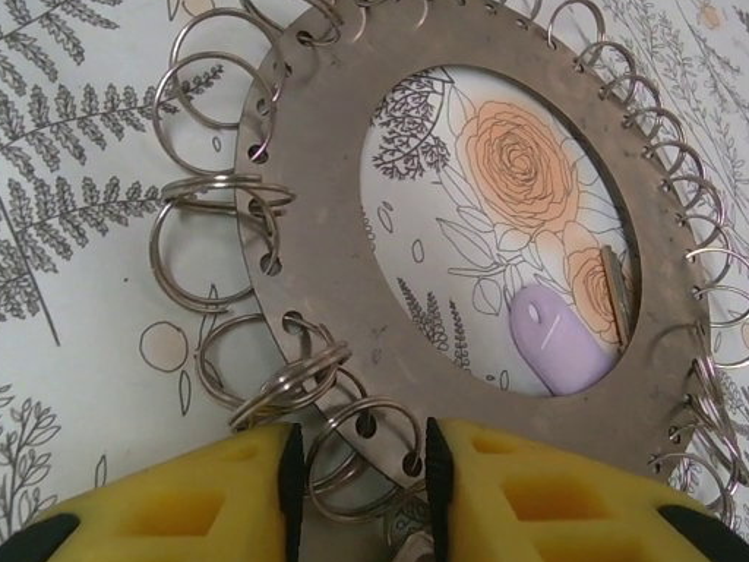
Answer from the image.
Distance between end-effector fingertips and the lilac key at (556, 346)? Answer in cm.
6.5
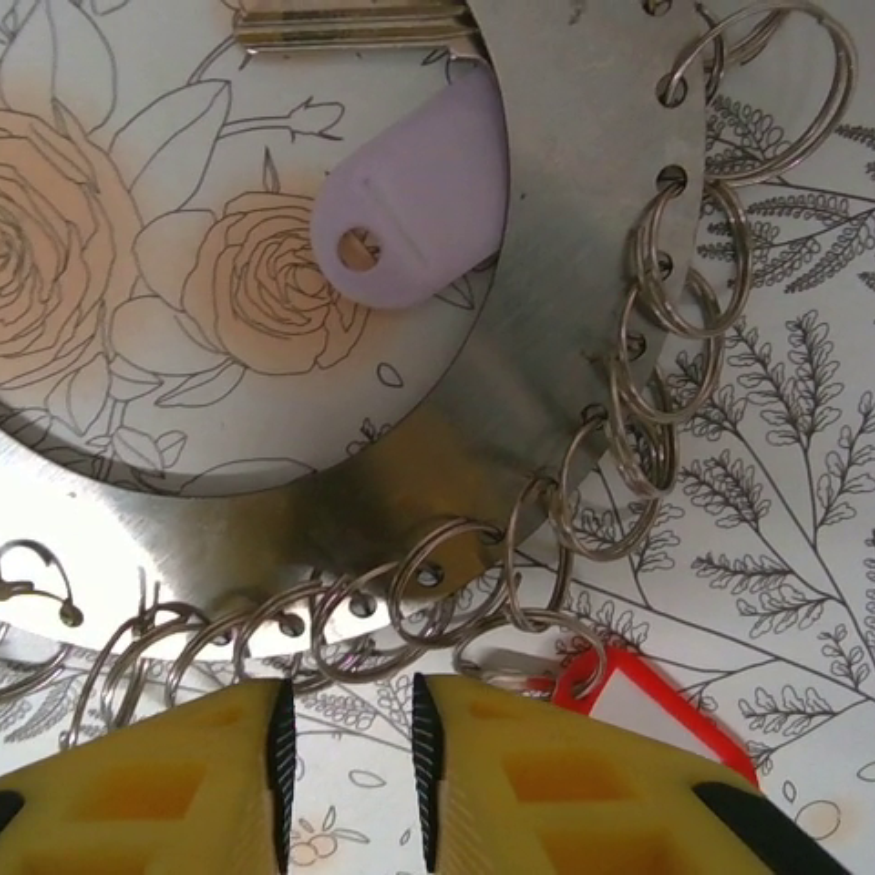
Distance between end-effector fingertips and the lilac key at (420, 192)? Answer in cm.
7.1
